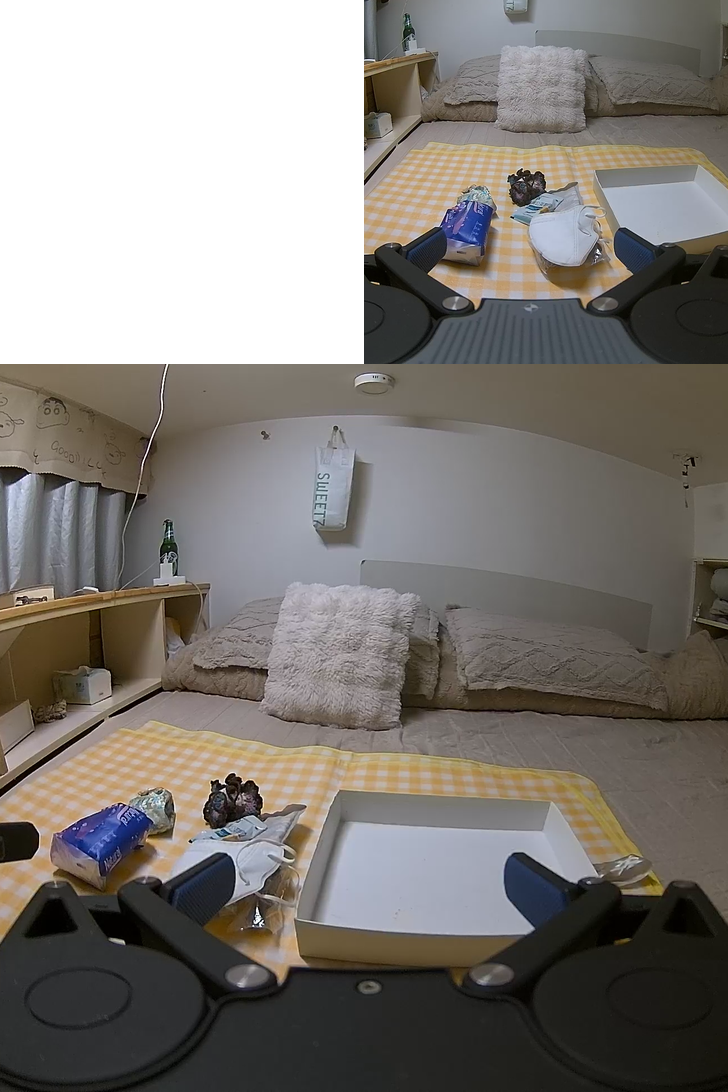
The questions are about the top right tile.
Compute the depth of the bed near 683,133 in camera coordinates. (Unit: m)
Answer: 0.933 metres
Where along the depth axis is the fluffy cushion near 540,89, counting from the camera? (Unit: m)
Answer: 0.935 metres
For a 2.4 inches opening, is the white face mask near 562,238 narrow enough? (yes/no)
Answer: No
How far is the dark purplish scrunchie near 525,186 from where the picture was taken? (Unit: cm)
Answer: 55.7 centimetres
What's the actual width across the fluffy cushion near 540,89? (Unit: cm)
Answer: 35.4 centimetres
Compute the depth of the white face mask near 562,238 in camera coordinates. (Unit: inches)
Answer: 15.0 inches
